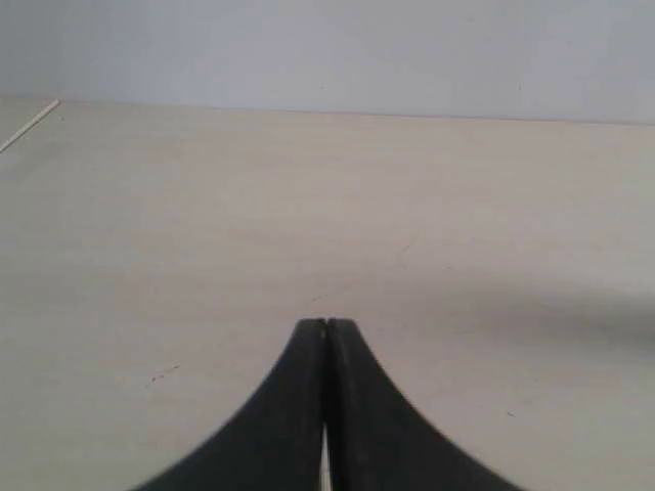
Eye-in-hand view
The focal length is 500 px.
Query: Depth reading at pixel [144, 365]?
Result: 327 millimetres
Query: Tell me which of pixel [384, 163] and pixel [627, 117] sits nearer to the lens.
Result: pixel [384, 163]
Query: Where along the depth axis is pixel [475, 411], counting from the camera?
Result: 304 millimetres
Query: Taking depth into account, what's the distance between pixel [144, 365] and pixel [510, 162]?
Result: 437 millimetres
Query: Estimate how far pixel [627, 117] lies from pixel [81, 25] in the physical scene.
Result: 708 millimetres
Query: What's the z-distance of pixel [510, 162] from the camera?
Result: 571 millimetres
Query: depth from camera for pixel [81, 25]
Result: 628 millimetres
